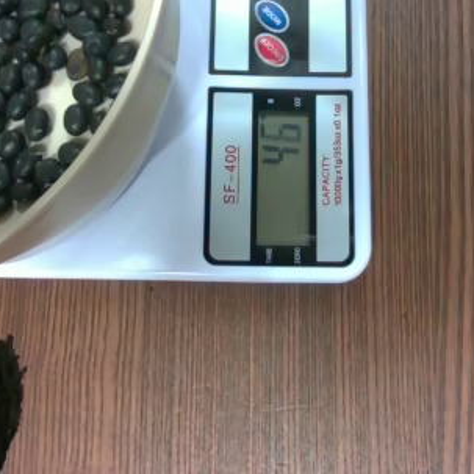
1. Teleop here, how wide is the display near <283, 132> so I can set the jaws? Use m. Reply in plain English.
Around 0.020 m across.
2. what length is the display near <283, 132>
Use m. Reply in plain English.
I'd put the display near <283, 132> at 0.050 m.
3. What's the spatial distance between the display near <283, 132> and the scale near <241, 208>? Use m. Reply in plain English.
Approximately 0.034 m.
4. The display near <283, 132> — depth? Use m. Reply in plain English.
Roughly 0.196 m.
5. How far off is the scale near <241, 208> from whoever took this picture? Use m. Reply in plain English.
Somewhere near 0.191 m.
